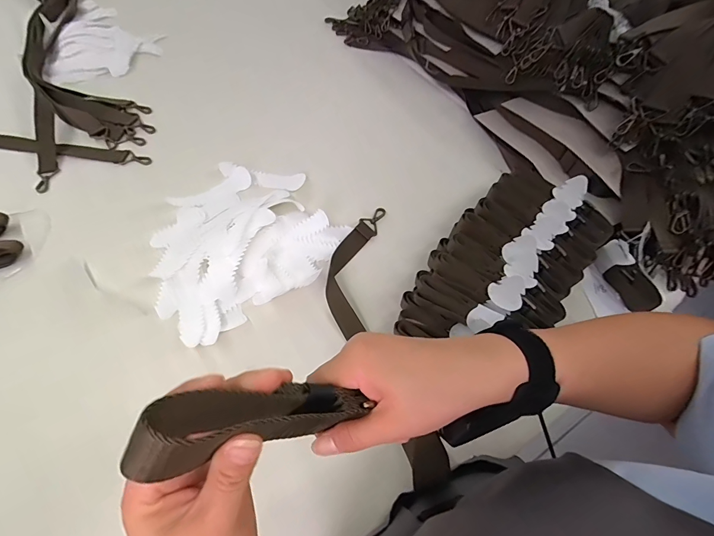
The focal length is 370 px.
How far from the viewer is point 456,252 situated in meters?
0.580

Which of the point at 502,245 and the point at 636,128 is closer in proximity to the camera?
the point at 502,245

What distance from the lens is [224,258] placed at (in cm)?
62.0

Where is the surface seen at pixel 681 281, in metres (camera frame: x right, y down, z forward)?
(0.562, 0.024, 0.658)

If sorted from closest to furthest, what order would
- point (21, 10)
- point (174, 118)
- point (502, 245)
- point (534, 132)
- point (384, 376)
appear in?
point (384, 376)
point (502, 245)
point (534, 132)
point (174, 118)
point (21, 10)

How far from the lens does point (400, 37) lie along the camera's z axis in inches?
38.12

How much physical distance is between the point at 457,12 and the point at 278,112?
467 millimetres

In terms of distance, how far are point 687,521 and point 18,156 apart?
43.74 inches

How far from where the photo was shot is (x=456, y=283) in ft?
1.803

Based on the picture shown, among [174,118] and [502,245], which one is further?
[174,118]

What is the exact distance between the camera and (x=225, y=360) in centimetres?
57.7

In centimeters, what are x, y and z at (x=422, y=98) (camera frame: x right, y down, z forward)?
(16.1, -41.6, 92.6)

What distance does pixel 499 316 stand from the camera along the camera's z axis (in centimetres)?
53.8

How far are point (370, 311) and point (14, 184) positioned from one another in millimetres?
751

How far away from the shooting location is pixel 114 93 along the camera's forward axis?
904 mm

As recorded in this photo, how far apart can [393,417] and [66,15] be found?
144.2 cm

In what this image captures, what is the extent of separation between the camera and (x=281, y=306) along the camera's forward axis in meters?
0.609

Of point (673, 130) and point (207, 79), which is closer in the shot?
point (673, 130)

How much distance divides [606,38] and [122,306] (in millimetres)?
957

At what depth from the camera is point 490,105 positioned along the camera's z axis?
86.8 centimetres

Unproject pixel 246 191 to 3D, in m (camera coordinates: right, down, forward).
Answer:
(-0.222, -0.153, 0.749)

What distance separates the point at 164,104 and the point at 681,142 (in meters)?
1.055

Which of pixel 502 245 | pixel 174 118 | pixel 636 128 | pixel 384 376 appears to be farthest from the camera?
pixel 174 118
